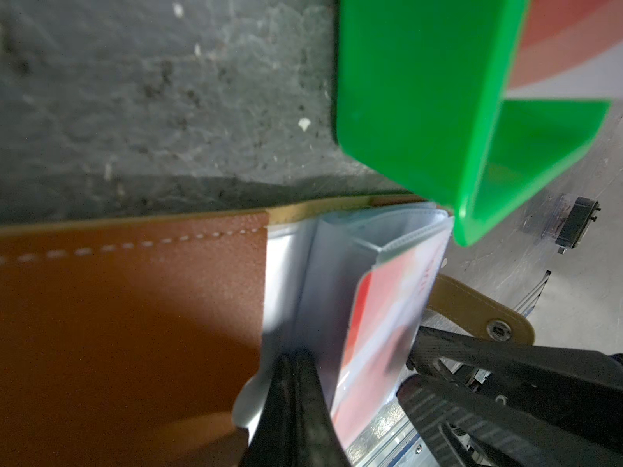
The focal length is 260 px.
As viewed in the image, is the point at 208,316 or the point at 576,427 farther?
the point at 576,427

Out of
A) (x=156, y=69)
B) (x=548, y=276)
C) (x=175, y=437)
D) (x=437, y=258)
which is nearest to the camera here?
(x=156, y=69)

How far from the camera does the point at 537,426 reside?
0.09 m

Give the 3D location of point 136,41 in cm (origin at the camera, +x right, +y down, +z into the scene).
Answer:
(-2.9, -3.0, 4.0)

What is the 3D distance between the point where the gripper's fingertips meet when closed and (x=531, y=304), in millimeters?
619

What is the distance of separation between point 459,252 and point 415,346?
3.18 inches

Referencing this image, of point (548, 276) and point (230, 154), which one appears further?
point (548, 276)

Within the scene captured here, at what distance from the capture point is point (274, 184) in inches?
2.67

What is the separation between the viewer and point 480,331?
133 millimetres

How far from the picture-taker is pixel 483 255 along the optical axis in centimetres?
21.5

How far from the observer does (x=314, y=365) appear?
0.09 metres

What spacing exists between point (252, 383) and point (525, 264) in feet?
1.26

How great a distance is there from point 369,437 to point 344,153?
0.21 meters

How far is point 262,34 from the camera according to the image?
0.05 m

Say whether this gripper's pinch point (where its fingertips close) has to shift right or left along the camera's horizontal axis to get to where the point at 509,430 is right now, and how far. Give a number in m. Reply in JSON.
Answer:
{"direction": "right", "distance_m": 0.067}

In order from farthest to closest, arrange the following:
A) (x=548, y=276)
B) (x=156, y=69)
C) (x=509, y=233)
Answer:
(x=548, y=276) → (x=509, y=233) → (x=156, y=69)

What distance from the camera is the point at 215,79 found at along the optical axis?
1.97 inches

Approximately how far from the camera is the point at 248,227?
62mm

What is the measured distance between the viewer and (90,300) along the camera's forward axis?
1.76 inches

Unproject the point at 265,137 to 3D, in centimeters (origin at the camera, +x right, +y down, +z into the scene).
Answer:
(-1.1, -2.2, 6.1)

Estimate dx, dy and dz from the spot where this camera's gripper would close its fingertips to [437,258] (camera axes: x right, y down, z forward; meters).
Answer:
(0.053, -0.038, 0.005)

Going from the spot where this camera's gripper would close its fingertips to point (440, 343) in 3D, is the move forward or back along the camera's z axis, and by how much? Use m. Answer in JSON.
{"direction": "forward", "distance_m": 0.022}

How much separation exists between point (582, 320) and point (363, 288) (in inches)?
26.81

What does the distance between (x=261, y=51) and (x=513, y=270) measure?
14.10 inches

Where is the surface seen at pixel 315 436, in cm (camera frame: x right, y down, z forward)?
(0.1, 4.4, 6.3)

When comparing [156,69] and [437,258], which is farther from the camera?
[437,258]

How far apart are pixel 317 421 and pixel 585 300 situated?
0.67 m
